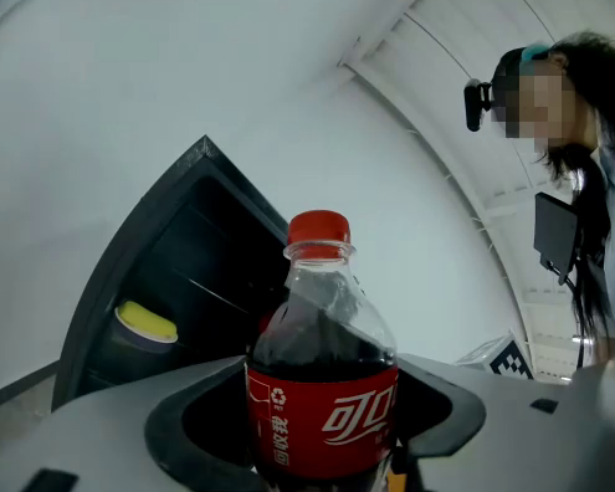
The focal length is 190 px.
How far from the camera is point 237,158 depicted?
100.0 cm

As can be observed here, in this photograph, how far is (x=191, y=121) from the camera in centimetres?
59.5

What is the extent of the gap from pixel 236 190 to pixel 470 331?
8.665ft

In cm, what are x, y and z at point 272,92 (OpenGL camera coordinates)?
(-21.7, 92.9, -97.1)

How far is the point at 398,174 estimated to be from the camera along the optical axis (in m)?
1.382

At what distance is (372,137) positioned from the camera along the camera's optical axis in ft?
4.411

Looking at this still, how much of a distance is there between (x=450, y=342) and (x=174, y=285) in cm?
227.2

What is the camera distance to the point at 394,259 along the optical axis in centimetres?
128.6

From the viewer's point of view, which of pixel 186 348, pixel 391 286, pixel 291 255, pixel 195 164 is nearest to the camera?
pixel 291 255

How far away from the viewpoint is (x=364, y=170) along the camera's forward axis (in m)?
1.278

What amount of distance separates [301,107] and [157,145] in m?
1.003

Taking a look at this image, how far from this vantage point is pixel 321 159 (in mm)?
1175

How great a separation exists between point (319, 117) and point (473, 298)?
240.8cm

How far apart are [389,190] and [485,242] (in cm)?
164.8

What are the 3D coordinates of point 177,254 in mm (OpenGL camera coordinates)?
(-349, -17, -451)

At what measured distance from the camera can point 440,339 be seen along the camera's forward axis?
55.89 inches

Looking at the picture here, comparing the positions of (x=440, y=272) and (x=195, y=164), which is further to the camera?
(x=440, y=272)

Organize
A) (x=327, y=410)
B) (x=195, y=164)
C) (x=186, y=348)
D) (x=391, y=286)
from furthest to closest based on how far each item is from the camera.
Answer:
(x=391, y=286)
(x=186, y=348)
(x=195, y=164)
(x=327, y=410)

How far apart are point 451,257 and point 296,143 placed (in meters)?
1.691

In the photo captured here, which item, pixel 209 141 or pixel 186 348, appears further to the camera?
pixel 186 348

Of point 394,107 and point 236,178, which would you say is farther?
point 394,107

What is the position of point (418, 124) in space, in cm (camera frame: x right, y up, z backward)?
(96.6, 110.7, -138.4)

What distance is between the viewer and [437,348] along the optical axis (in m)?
1.405
